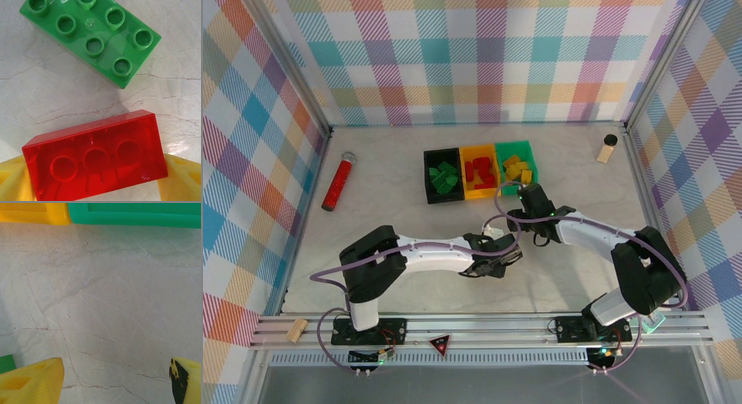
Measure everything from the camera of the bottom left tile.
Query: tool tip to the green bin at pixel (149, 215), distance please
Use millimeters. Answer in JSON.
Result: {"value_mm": 105}
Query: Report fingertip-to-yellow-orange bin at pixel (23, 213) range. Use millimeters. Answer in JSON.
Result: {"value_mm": 133}
